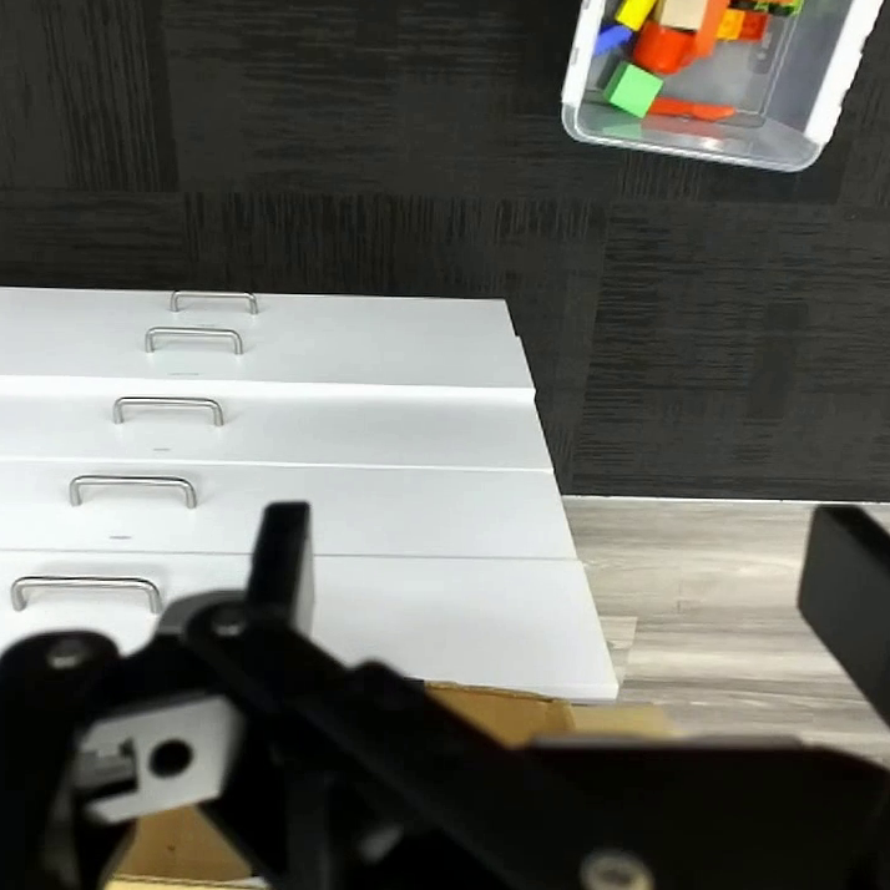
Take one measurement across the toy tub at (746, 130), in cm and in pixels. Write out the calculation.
Real span ≈ 34.3 cm
Edge pixels: (564, 82), (850, 82)
Span in pixels = 850 − 564 = 286 px
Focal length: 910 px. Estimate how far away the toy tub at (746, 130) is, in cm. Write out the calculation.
Distance from the camera = focal length × real span ÷ span in pixels = 910 × 34.3 ÷ 286 = 109.1 cm
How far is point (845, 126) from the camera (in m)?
1.24
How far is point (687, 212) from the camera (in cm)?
130.5
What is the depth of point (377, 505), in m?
0.82
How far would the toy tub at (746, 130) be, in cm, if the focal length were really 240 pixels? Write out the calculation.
Distance from the camera = focal length × real span ÷ span in pixels = 240 × 34.3 ÷ 286 = 28.8 cm
